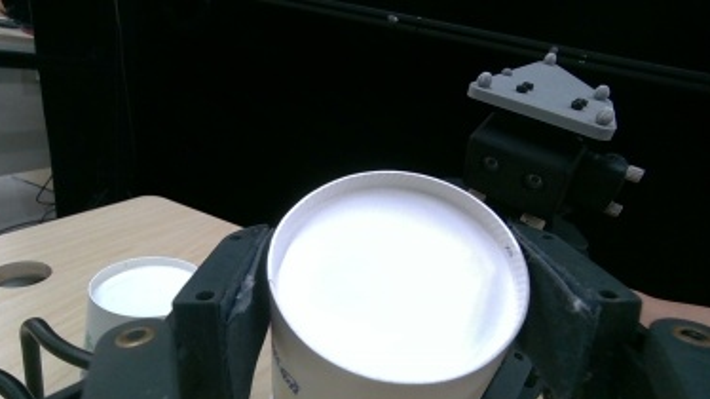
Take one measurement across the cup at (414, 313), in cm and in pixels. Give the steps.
Physical span ≈ 4.6 cm
Edges: (272, 313), (524, 313)
Span in the image = 524 − 272 = 252 px
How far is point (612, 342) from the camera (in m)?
0.067
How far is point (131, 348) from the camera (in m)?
0.063
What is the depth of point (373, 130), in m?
1.171
